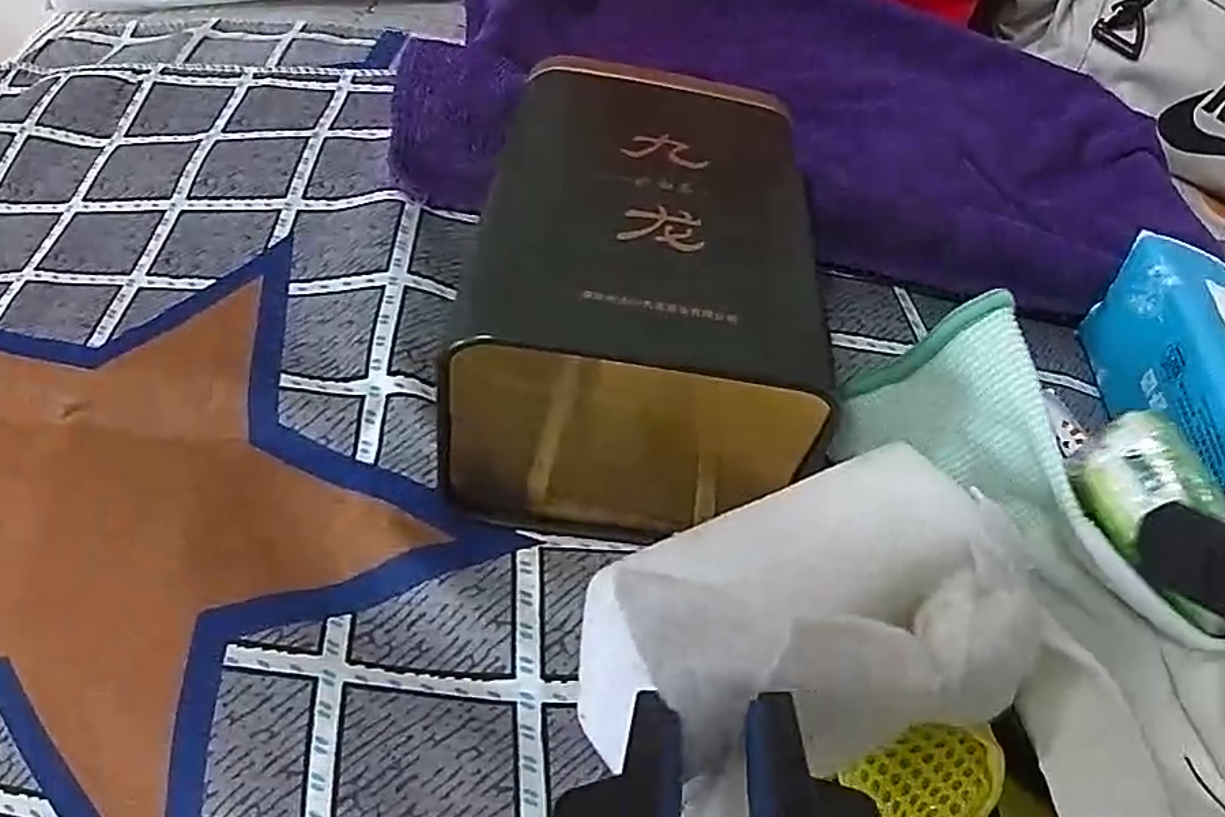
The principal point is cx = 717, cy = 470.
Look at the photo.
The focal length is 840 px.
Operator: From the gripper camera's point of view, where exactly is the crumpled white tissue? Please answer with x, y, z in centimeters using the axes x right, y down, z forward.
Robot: (1.4, 1.5, 14.2)
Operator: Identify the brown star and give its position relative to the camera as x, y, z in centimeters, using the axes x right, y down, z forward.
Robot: (-14.3, 0.8, 15.7)
